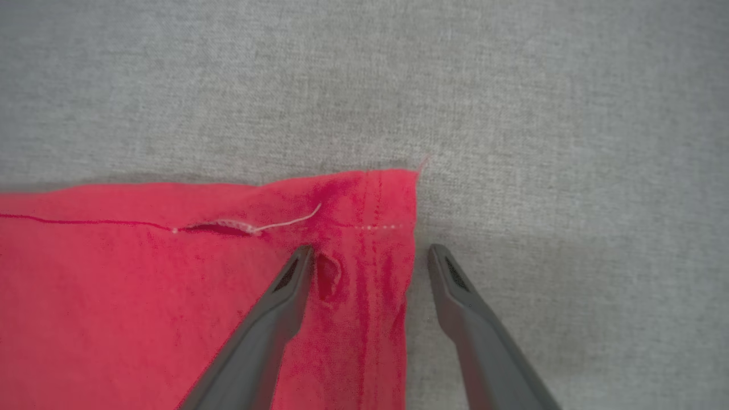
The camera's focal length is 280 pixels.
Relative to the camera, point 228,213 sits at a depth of 4.2 inches.
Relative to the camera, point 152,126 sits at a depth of 4.8 inches.
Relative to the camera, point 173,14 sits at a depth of 5.2 inches.
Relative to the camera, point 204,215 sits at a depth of 4.2 inches.
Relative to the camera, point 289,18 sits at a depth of 5.1 inches.
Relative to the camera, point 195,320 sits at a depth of 4.1 inches.
